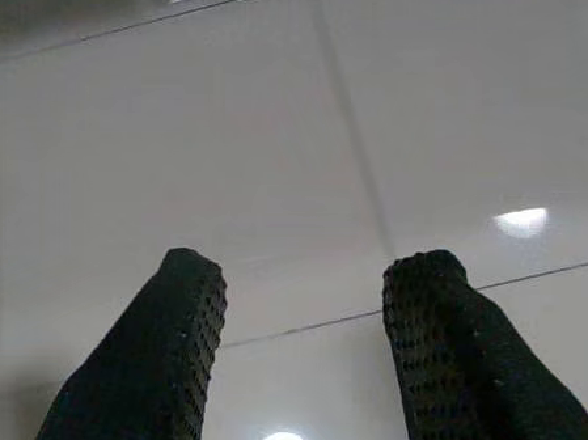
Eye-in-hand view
Would you say the spot at pixel (574, 80) or the spot at pixel (219, 325) is farther from the camera?
Of the spot at pixel (574, 80) and the spot at pixel (219, 325), the one farther from the camera is the spot at pixel (574, 80).

How far does the camera sit from the spot at pixel (525, 275)? (Unit: millimeters)
The range from the camera to the spot at pixel (525, 275) is 758mm.

What distance separates the spot at pixel (351, 160) from the camera? (Unit: millimeters)
In camera coordinates, the spot at pixel (351, 160) has a depth of 826mm.

From the camera's viewpoint, is the spot at pixel (341, 80) closer in than the spot at pixel (148, 329)?
No

What is the depth value of the spot at pixel (155, 392)? (Unit: millimeters)
The scene depth at the spot at pixel (155, 392) is 61mm.

Distance of the spot at pixel (351, 160) relative to the spot at pixel (219, 325)? (Unit: millimeters)
The vector from the spot at pixel (219, 325) to the spot at pixel (351, 160) has a length of 747mm.

